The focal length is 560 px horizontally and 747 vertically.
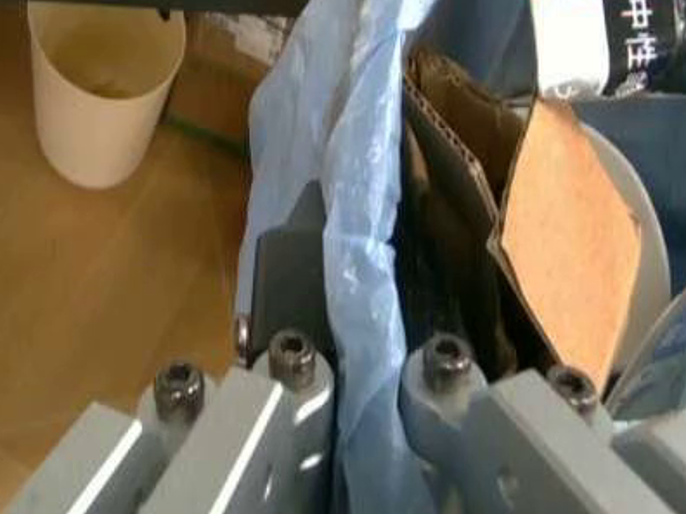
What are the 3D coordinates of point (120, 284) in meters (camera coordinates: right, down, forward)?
(-0.375, 0.035, 0.915)

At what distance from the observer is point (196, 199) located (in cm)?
103.0

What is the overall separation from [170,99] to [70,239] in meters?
0.265

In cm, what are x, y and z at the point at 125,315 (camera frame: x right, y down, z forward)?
(-36.2, 7.4, 90.5)

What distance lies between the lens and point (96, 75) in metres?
0.949

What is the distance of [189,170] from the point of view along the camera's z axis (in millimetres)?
1041

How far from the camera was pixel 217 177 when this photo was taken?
1.064 m

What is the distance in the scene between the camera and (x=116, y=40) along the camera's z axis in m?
0.924

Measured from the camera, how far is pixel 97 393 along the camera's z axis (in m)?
0.848

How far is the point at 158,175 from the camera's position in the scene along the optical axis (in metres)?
1.006

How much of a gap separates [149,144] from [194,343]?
0.979 feet

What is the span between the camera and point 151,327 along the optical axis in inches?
36.28

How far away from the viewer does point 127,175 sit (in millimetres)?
960

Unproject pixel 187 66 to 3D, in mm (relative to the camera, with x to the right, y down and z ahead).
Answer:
(-269, -247, 936)

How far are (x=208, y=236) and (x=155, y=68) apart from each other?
0.246 meters
